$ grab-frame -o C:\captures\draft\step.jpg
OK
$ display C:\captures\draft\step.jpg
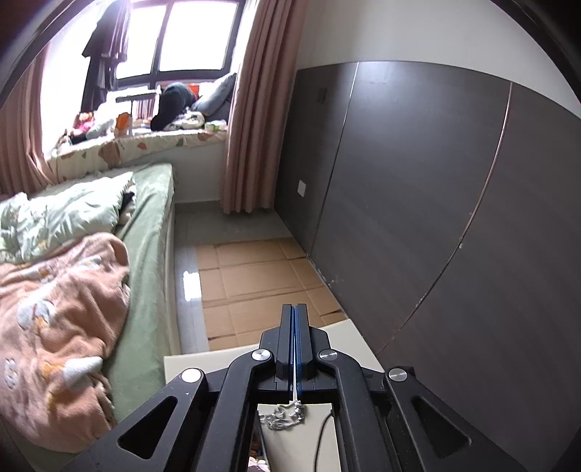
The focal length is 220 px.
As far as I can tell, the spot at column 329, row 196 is 44.7in from the camera.
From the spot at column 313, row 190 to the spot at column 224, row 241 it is 25.9in.
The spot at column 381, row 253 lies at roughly 33.6in from the camera.
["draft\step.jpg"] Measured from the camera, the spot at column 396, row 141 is 27.3in away.
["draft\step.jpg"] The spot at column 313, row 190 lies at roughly 50.0in from the camera.
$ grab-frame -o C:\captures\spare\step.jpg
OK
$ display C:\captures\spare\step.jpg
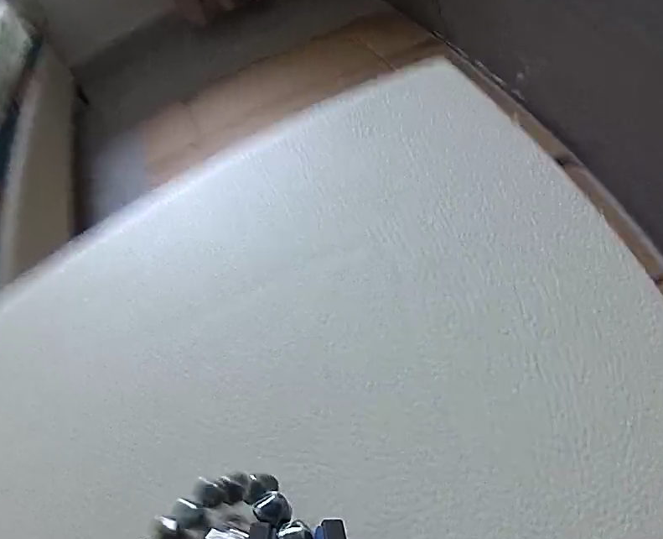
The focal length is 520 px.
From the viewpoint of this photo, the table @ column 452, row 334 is 6.0in away.
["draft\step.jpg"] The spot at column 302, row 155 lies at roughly 52.5in from the camera.
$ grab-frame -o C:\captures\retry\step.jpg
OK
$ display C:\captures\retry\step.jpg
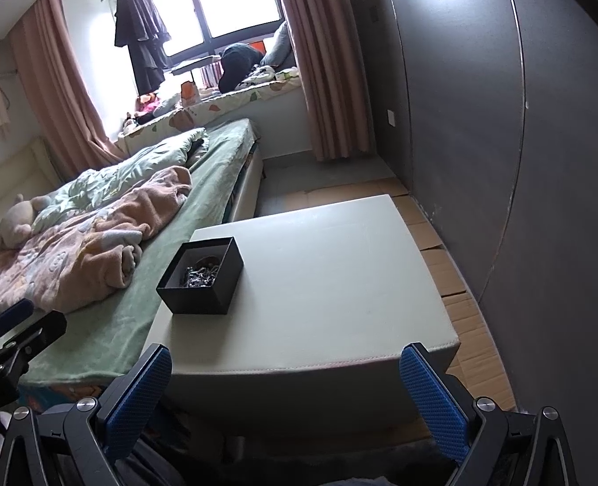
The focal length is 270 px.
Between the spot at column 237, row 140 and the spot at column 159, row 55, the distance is 61.5in.
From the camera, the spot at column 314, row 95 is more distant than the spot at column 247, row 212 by 13.5in.
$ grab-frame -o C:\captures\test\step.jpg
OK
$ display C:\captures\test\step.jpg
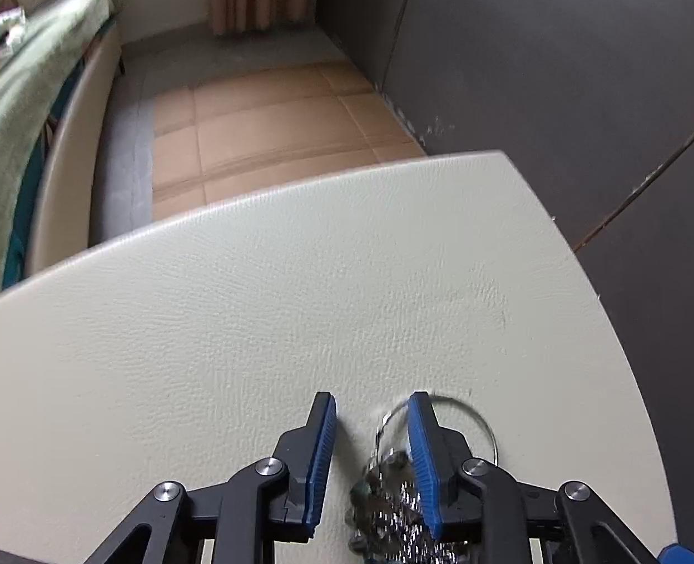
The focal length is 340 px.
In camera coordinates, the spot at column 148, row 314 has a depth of 5.2in.
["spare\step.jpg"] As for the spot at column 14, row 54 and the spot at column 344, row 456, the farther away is the spot at column 14, row 54.
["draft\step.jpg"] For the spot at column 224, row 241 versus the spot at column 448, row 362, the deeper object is the spot at column 224, row 241.
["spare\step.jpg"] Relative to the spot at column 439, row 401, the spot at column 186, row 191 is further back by 3.7in.
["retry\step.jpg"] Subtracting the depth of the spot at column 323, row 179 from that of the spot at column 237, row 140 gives -17.0in.
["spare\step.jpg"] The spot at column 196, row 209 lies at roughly 8.8in from the camera.
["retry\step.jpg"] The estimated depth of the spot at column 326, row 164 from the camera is 73.5in.
